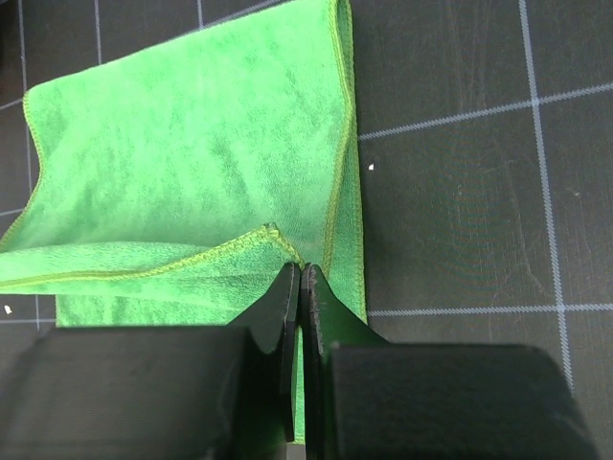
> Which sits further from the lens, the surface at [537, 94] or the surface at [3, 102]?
the surface at [3, 102]
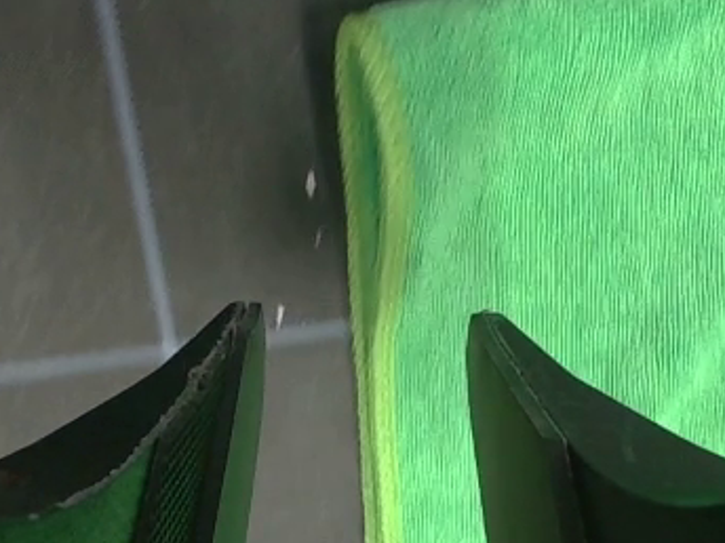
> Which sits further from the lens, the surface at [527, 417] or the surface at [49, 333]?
the surface at [49, 333]
